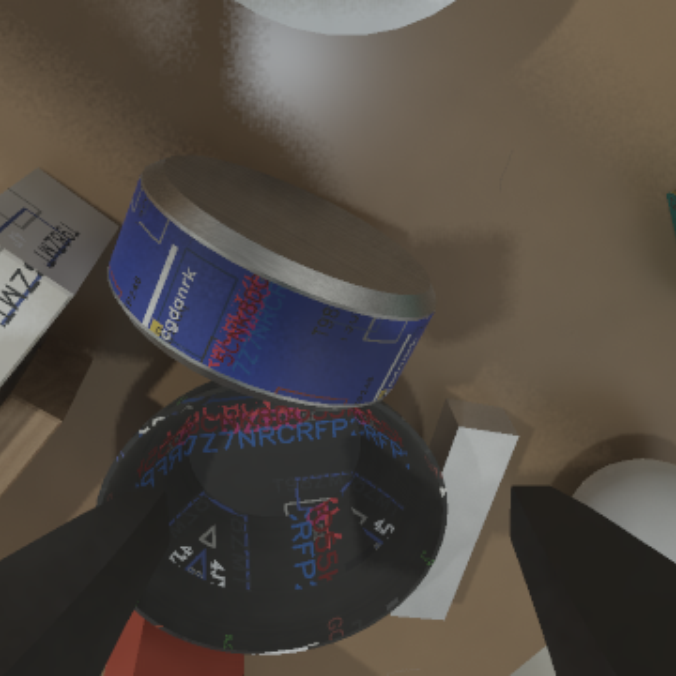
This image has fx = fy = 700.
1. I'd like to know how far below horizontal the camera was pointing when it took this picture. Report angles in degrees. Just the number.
64
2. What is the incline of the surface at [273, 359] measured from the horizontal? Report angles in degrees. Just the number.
1
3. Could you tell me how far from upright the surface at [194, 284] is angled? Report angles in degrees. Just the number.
60
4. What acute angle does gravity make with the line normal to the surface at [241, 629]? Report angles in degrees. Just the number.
73
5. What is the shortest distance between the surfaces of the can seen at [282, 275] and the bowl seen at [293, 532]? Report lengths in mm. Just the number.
4
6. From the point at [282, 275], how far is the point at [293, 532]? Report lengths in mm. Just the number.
153
